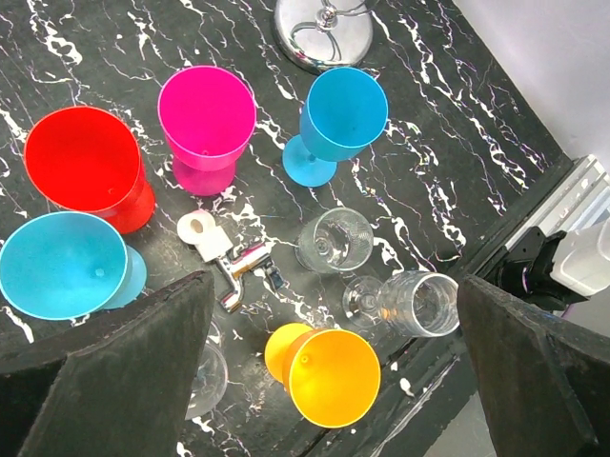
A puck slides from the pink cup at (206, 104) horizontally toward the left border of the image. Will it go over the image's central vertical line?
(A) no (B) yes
(A)
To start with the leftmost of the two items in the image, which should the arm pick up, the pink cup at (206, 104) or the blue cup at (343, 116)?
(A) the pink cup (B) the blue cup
(A)
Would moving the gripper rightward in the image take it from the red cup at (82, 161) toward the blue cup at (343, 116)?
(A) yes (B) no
(A)
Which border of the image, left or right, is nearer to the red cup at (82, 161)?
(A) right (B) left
(B)
